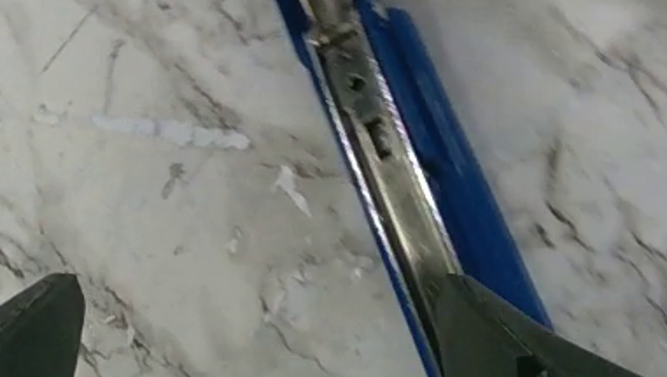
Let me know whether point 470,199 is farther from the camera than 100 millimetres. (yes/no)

yes

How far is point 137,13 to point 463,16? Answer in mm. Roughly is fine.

109 millimetres

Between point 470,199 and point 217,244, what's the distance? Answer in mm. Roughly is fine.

82 millimetres

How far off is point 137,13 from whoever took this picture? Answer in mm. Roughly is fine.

252 millimetres

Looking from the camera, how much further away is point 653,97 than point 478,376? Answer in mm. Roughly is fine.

81 millimetres

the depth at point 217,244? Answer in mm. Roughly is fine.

241 millimetres

